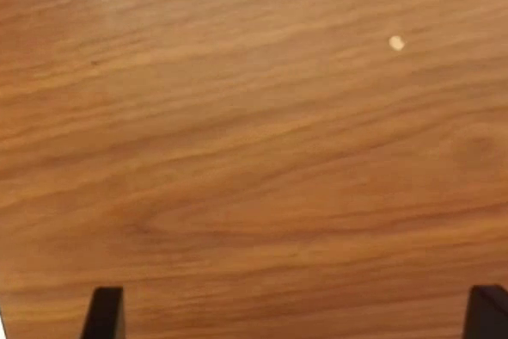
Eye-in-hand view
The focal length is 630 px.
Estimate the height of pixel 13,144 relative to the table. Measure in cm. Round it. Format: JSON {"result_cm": 0}
